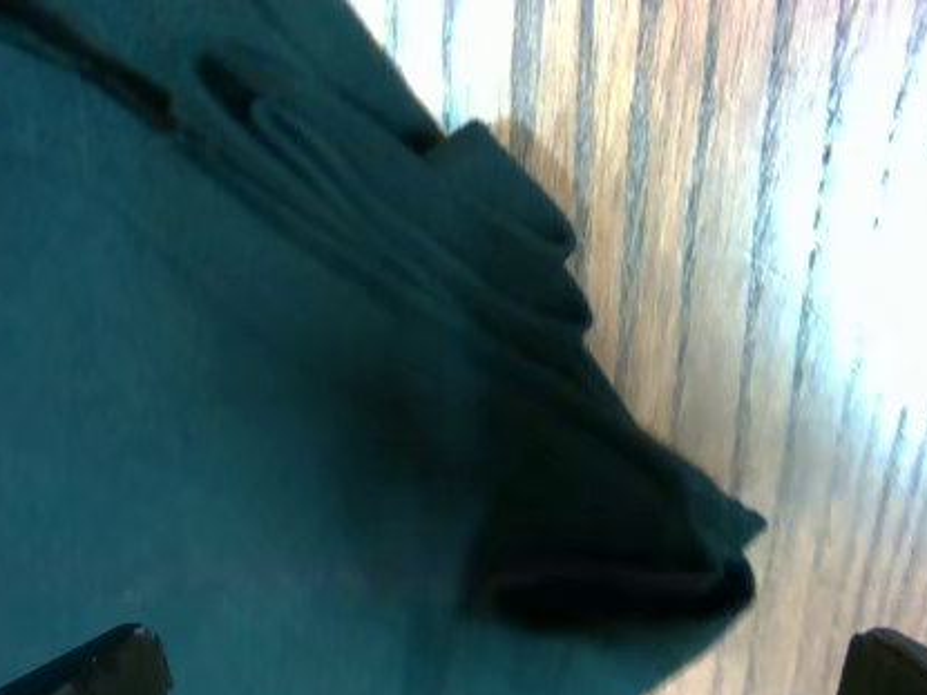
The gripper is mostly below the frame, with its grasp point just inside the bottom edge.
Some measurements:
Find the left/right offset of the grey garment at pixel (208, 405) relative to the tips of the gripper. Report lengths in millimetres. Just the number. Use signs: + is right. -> -56
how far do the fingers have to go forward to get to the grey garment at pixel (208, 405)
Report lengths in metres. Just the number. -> 0.052
